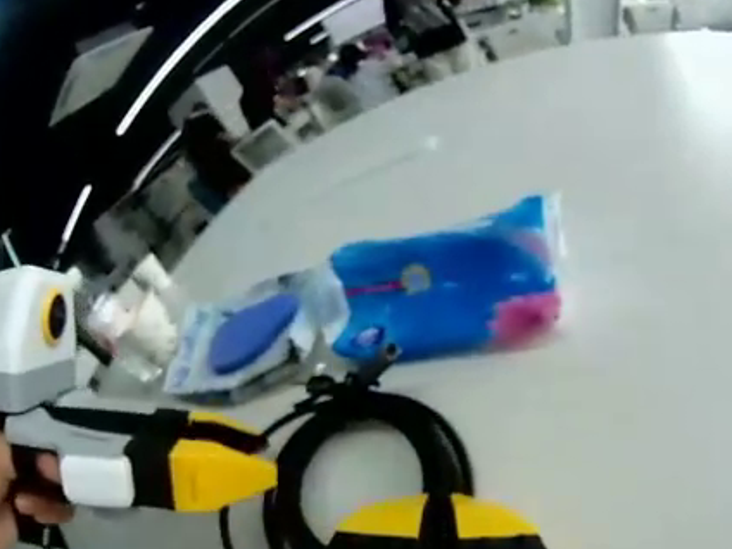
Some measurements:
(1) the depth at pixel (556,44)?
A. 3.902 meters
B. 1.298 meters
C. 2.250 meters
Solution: C. 2.250 meters
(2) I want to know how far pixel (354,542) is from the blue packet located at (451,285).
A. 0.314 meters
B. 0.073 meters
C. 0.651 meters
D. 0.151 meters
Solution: D. 0.151 meters
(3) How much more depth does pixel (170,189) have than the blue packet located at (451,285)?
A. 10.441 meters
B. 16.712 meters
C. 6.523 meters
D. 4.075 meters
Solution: D. 4.075 meters
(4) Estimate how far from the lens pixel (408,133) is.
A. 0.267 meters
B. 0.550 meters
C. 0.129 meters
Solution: B. 0.550 meters
